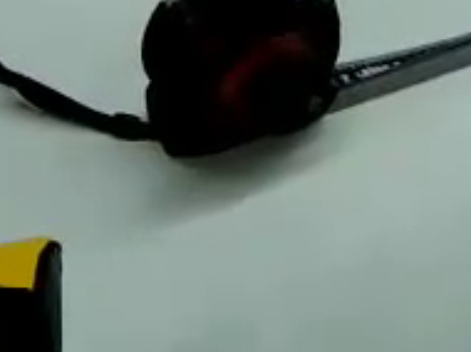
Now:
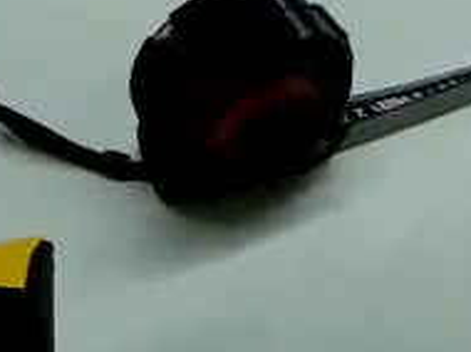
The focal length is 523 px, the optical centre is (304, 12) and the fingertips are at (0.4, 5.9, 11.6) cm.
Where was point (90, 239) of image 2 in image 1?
[102, 197]
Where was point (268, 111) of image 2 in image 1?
[269, 65]
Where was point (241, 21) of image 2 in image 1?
out of view
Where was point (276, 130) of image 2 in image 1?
[276, 81]
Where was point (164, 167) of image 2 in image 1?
[171, 126]
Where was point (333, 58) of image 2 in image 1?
[324, 18]
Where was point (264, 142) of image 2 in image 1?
[265, 93]
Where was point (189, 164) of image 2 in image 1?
[195, 121]
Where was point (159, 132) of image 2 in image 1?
[167, 92]
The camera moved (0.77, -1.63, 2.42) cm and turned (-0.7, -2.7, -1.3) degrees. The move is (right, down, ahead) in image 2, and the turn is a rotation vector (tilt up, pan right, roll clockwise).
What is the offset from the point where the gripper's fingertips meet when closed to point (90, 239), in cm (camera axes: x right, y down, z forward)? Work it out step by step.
In image 1: (102, 197)
Lens distortion: too large to triangulate
Estimated depth ≈ 17.7 cm
Right of the camera ≈ -8.3 cm
Down from the camera ≈ 8.8 cm
From the fingertips = (right, down, depth) - fingertips = (-8.3, 8.8, 17.7) - (0.4, 5.9, 11.6) = (-8.7, 2.9, 6.1) cm
Between the fingers? no
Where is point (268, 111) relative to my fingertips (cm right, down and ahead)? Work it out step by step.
In image 1: (269, 65)
Lens distortion: small
Corrected for the turn = (269, 65) rotated by (0.7, 2.7, 1.3) degrees = (293, 58)
Shift in y = 58 - 111 = -53 px
Pixels from centre = 58 - 12 = 46 px
Depth = (focal length * move down - pixels from centre * move ahead) / shift = (523 * (-1.63) - 46 * 2.42) / (-53) = (-852.49 - 111.32) / (-53) = -963.81 / (-53) = 18.2 cm
Right of the camera = (x - centre x) * depth / focal length = (268 - 304) * 18.2 / 523 = -1.3 cm
Down from the camera = (y - centre y) * depth / focal length = (111 - 12) * 18.2 / 523 = 3.4 cm
From the fingertips = (right, down, depth) - fingertips = (-1.3, 3.4, 18.2) - (0.4, 5.9, 11.6) = (-1.7, -2.5, 6.6) cm
Between the fingers? no
